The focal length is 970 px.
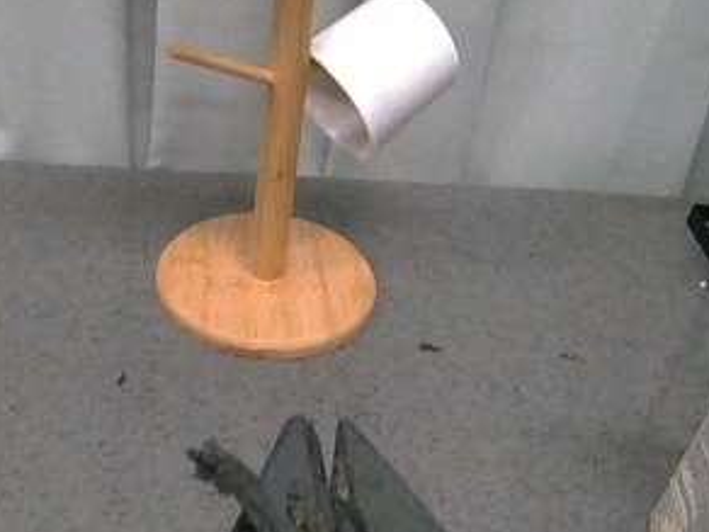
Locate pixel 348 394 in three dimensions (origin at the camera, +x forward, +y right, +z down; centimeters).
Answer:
(51.9, -0.4, 6.8)

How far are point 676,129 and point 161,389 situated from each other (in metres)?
0.430

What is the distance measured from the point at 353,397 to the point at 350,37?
187mm

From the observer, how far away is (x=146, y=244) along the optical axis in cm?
60.5

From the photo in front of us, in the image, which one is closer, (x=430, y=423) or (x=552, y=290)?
(x=430, y=423)

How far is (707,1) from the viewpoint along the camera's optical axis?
672 mm

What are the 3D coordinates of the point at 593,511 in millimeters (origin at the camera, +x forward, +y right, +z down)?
(480, 112, 117)

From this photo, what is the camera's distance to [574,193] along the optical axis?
0.739 metres

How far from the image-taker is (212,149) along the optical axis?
0.682 metres

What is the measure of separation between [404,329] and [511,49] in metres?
0.223

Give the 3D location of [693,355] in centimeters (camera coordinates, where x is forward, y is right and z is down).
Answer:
(59.7, 19.5, 5.3)

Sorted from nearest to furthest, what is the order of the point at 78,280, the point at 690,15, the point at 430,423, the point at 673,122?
the point at 430,423 → the point at 78,280 → the point at 690,15 → the point at 673,122

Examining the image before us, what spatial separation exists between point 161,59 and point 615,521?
0.394 meters

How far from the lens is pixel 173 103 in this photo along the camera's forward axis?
0.656m

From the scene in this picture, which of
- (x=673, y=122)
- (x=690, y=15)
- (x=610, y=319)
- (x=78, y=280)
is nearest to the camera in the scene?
(x=78, y=280)

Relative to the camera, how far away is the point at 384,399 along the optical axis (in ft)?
1.706

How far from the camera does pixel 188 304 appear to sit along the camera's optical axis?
1.777 feet

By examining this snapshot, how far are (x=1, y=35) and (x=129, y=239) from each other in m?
0.162

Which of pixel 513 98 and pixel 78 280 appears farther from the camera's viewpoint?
pixel 513 98

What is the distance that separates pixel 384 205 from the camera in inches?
26.91

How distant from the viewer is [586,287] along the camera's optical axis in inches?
25.11

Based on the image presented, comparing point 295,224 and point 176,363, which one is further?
point 295,224

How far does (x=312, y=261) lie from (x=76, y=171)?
192 millimetres
